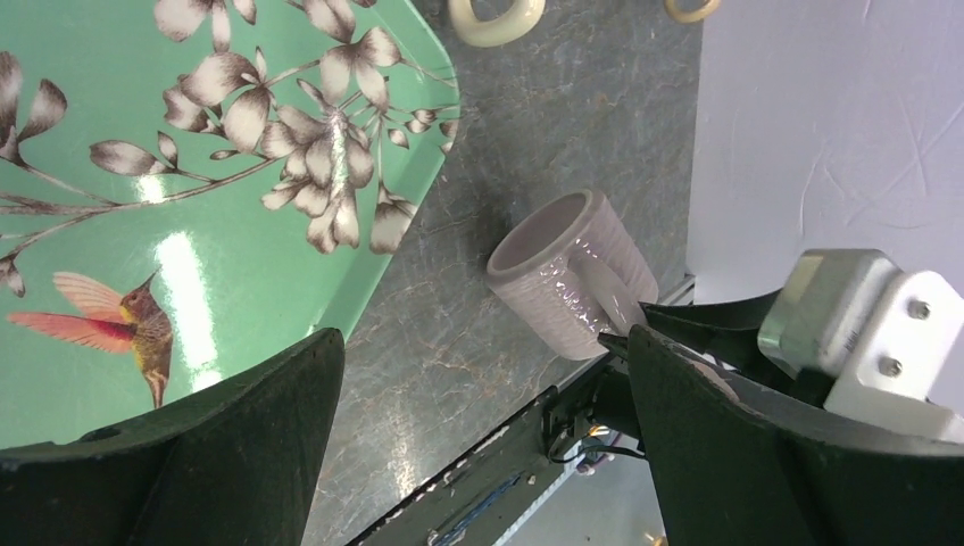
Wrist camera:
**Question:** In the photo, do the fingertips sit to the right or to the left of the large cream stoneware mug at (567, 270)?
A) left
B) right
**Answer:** A) left

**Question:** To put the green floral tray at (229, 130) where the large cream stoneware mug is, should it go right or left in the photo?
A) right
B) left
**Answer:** A) right

